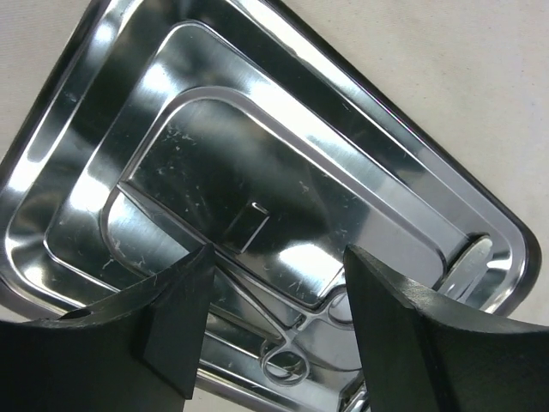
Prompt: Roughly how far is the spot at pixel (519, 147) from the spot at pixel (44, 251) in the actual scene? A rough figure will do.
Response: ~23 cm

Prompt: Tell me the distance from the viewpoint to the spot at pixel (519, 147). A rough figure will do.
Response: ~17 cm

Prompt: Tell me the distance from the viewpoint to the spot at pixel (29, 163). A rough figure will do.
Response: ~13 cm

